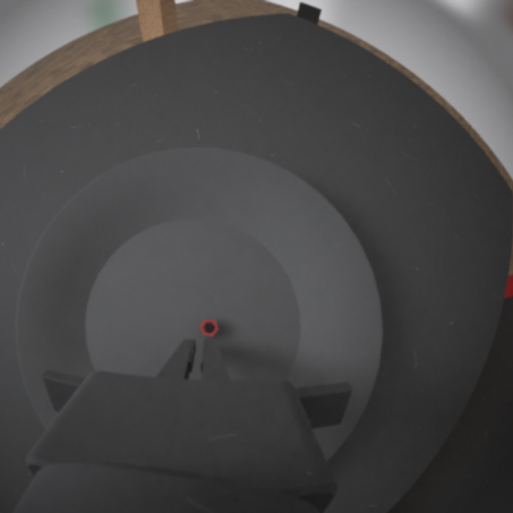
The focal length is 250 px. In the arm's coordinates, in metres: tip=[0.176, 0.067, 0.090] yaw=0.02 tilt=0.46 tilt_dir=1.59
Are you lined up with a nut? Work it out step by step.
Nut: at (206, 322)
Where the gripper would land: (200, 343)
Error right in the image ≈ 0.004 m
Error up in the image ≈ 0.013 m
Image right, in the arm's axes = (cos(yaw), sin(yaw)) = (cos(0.02), sin(0.02)) = (1.000, 0.020)
Image up, in the arm's axes = (-sin(yaw), cos(yaw)) = (-0.020, 1.000)
Move = error right * image right + error up * image up = 0.004 * (1.000, 0.020) + 0.013 * (-0.020, 1.000) = (0.004, 0.013) m
Target = tip + move = (0.176, 0.067) + (0.004, 0.013) = (0.180, 0.080) m
Distance to move = sqrt(0.004^2 + 0.013^2) = 0.014 m
Lined up (within 0.02 m)? 0.014 < 0.02, so yes
